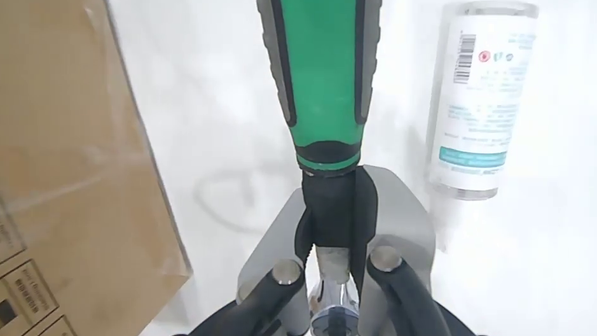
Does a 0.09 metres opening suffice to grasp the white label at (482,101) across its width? Yes.
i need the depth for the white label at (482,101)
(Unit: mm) 145 millimetres.
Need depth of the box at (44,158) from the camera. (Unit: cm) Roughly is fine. 16 centimetres.
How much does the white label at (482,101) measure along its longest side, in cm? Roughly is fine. 8 centimetres.
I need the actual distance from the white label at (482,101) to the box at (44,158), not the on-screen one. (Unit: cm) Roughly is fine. 23 centimetres.
